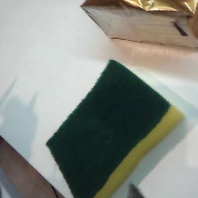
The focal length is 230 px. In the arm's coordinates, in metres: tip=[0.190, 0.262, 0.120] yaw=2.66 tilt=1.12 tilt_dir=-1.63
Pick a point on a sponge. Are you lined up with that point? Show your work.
Sponge: pixel (115, 133)
Where the gripper would land if lowered straight down: (166, 193)
Gap right in the image ≈ -0.022 m
Gap up in the image ≈ 0.040 m
Image right, in the arm's axes = (cos(yaw), sin(yaw)) = (cos(2.66), sin(2.66)) = (-0.886, 0.463)
Image up, in the arm's axes = (-sin(yaw), cos(yaw)) = (-0.463, -0.886)
Move = gap right × image right + gap up × image up = -0.022 × (-0.886, 0.463) + 0.040 × (-0.463, -0.886) = (0.001, -0.046) m
Goal = tip + move = (0.190, 0.262) + (0.001, -0.046) = (0.191, 0.216) m
Length of the move = √(0.001² + (-0.046)²) = 0.046 m
Lined up (within 0.02 m)? 0.046 ≥ 0.02, so no
